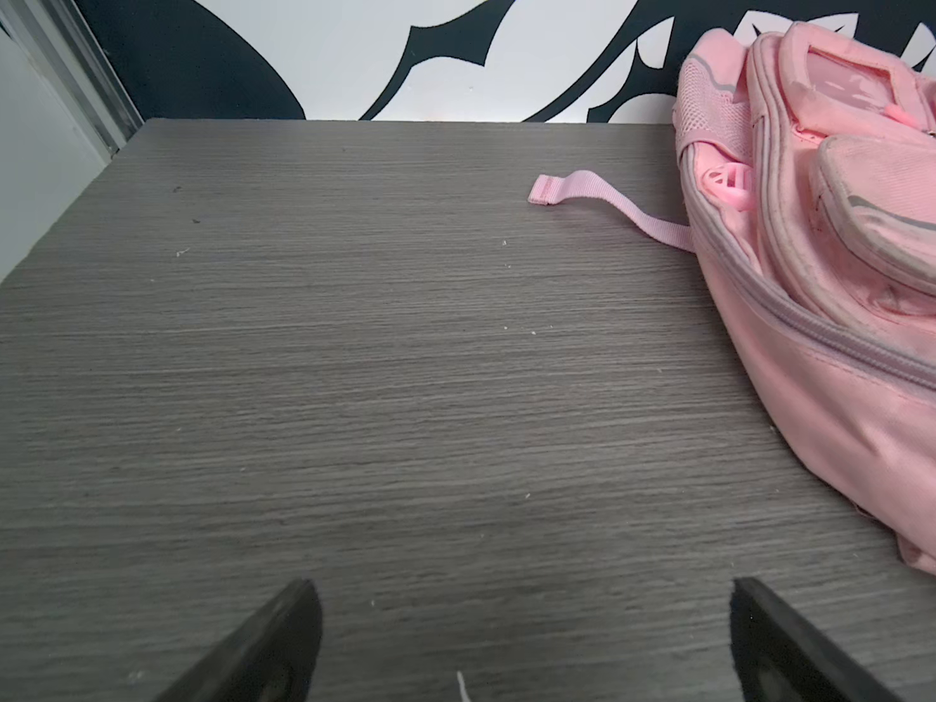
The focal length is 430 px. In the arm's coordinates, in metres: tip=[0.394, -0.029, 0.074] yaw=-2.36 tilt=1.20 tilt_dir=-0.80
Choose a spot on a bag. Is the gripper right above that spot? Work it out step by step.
Bag: pixel (900, 233)
Spot straight below the gripper: (506, 664)
Error right in the image ≈ 0.159 m
Error up in the image ≈ 0.129 m
Image right, in the arm's axes = (cos(yaw), sin(yaw)) = (cos(-2.36), sin(-2.36)) = (-0.710, -0.704)
Image up, in the arm's axes = (-sin(yaw), cos(yaw)) = (0.704, -0.710)
Move = error right × image right + error up × image up = 0.159 × (-0.710, -0.704) + 0.129 × (0.704, -0.710) = (-0.022, -0.204) m
Target = tip + move = (0.394, -0.029) + (-0.022, -0.204) = (0.372, -0.233) m
Distance to move = √((-0.022)² + (-0.204)²) = 0.205 m
Lined up (within 0.02 m)? 0.205 ≥ 0.02, so no
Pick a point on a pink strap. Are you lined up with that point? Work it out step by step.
Pink strap: pixel (583, 183)
Spot straight below the gripper: (506, 664)
Error right in the image ≈ 0.051 m
Error up in the image ≈ 0.262 m
Image right, in the arm's axes = (cos(yaw), sin(yaw)) = (cos(-2.36), sin(-2.36)) = (-0.710, -0.704)
Image up, in the arm's axes = (-sin(yaw), cos(yaw)) = (0.704, -0.710)
Move = error right × image right + error up × image up = 0.051 × (-0.710, -0.704) + 0.262 × (0.704, -0.710) = (0.148, -0.222) m
Target = tip + move = (0.394, -0.029) + (0.148, -0.222) = (0.542, -0.251) m
Distance to move = √(0.148² + (-0.222)²) = 0.267 m
Lined up (within 0.02 m)? 0.267 ≥ 0.02, so no
